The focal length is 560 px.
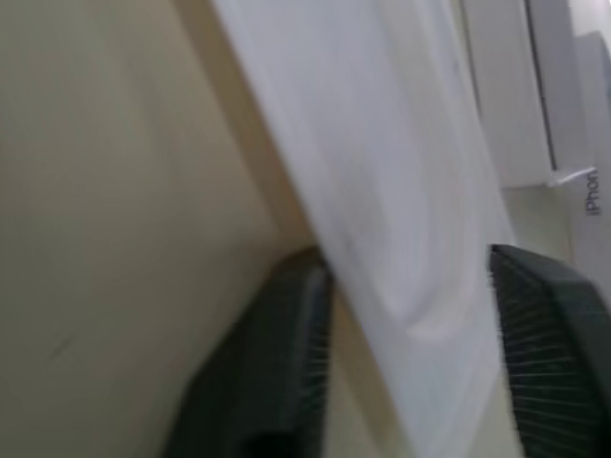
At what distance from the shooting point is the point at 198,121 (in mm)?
88

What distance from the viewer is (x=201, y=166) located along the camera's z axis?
8.7 cm

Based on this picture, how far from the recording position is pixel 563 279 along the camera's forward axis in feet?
0.250

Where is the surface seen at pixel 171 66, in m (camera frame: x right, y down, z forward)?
(-0.020, -0.024, 0.084)

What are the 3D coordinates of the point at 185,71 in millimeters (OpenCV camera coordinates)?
(-18, -24, 86)

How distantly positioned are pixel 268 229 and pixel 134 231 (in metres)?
0.024

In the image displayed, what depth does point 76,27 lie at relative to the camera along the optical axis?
0.074m

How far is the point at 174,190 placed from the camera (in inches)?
3.26

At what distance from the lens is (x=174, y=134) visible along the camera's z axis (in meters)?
0.084

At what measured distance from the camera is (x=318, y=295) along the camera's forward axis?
85 mm

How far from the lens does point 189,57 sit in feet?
0.285

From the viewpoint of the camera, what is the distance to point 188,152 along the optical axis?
8.6cm

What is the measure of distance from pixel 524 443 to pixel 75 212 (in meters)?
0.069

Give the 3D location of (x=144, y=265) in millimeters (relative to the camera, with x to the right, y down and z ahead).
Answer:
(-22, 5, 78)
